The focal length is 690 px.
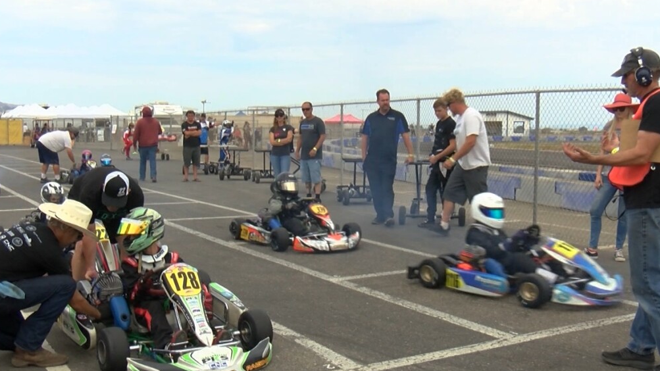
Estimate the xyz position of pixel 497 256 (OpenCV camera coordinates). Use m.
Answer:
(1.53, 0.65, 6.43)

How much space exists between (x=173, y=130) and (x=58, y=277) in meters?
37.9

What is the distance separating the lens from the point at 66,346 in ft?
16.1

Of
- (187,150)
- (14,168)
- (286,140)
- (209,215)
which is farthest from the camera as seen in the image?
(14,168)

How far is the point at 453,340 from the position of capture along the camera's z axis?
5067 mm

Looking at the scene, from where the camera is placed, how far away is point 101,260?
18.7 ft

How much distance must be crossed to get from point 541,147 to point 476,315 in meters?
6.68

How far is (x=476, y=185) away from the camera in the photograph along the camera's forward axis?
884cm

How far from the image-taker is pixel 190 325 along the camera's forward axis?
444 centimetres

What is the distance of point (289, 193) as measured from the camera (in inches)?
346

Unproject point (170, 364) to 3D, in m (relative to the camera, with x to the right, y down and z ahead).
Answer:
(-0.95, 1.07, 4.10)

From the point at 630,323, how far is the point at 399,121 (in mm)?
5537

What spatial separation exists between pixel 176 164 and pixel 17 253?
22288 millimetres

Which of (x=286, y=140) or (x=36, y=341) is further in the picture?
(x=286, y=140)

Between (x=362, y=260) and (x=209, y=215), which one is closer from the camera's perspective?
(x=362, y=260)

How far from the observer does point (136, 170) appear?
22543 mm

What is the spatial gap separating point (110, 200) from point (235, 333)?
177cm

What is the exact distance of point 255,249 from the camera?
8.54 meters

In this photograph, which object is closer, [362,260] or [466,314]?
[466,314]

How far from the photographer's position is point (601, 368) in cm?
452

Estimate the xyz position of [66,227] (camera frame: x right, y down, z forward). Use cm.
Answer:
(-166, 26, 431)

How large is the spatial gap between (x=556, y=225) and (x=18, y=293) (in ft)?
27.9

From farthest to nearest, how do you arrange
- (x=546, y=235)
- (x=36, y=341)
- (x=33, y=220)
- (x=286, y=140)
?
(x=286, y=140), (x=546, y=235), (x=33, y=220), (x=36, y=341)
